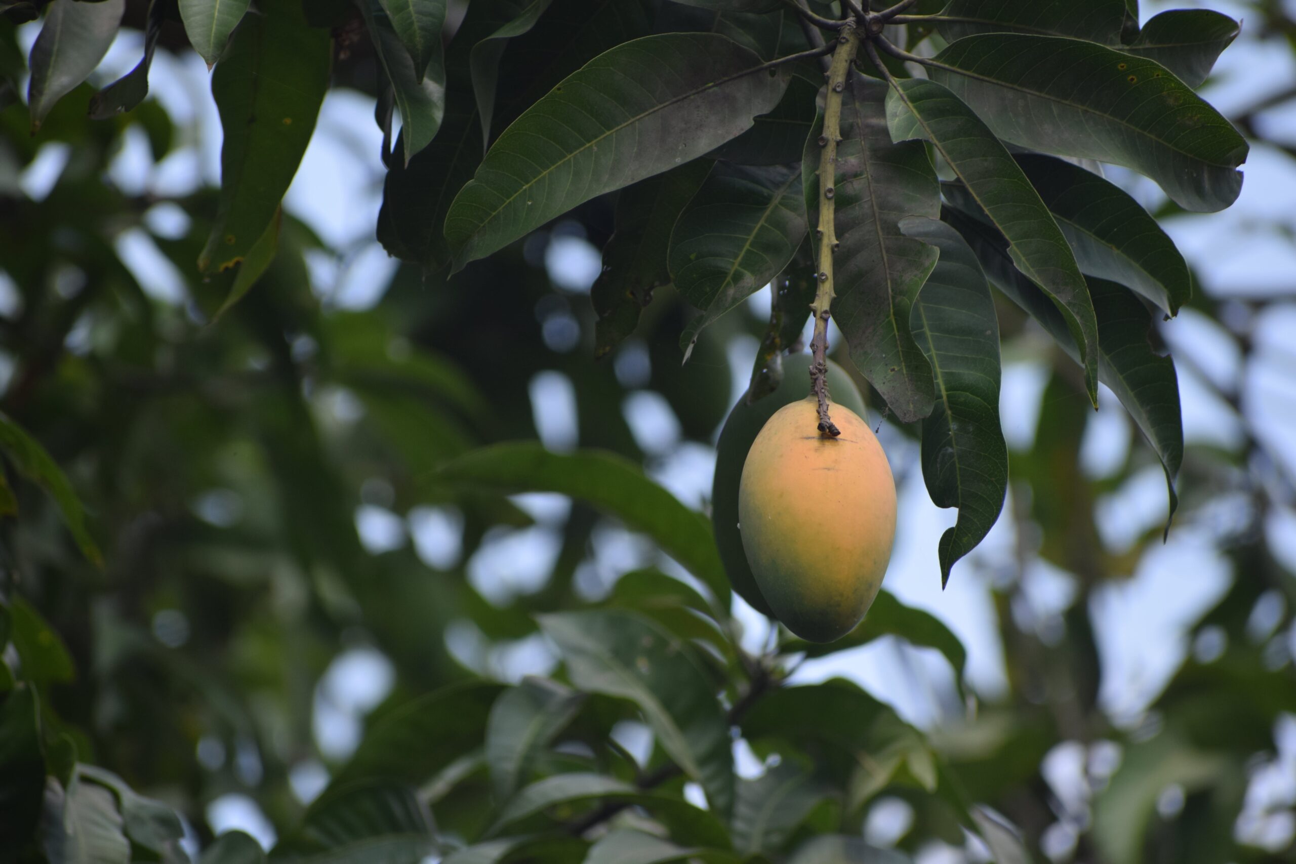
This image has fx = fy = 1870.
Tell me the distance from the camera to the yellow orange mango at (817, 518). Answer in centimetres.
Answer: 77.7 cm
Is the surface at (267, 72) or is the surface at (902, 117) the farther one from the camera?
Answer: The surface at (267, 72)
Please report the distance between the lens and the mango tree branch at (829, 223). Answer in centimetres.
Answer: 79.5 cm
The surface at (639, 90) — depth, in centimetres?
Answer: 84.4 cm
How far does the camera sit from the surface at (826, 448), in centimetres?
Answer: 78.8 cm
